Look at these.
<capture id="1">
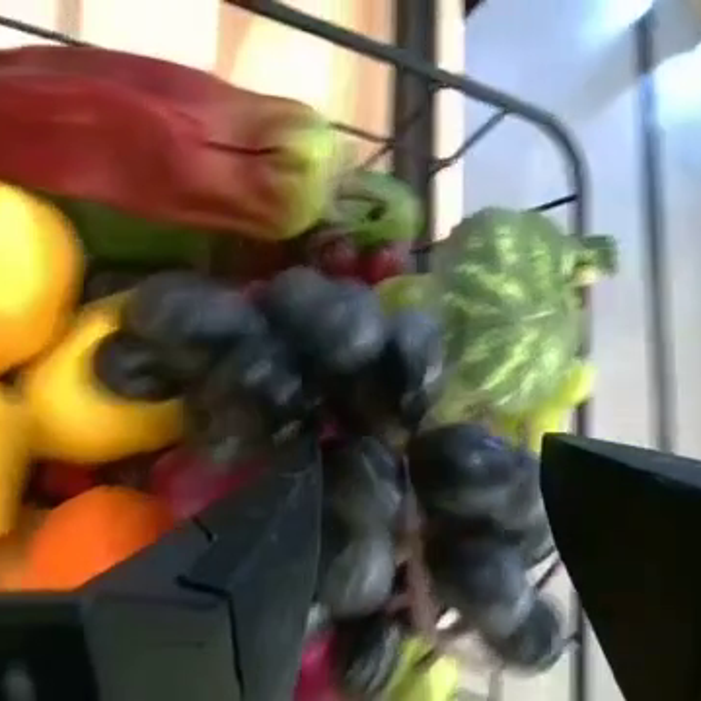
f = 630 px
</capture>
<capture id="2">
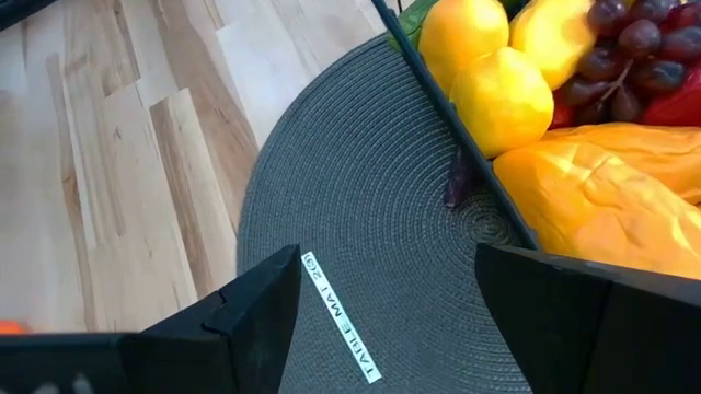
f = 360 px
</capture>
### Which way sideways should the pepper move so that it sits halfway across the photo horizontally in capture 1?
right

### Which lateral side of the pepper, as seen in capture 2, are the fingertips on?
left

